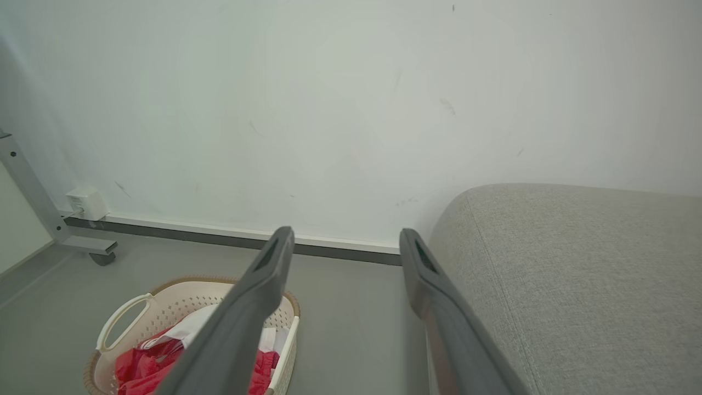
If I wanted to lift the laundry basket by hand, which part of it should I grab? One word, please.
Handle

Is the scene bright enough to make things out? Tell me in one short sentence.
Yes, the scene is evenly lit and easy to make out.

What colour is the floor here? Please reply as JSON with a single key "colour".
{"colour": "grey"}

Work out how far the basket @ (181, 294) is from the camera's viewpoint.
52.8 centimeters

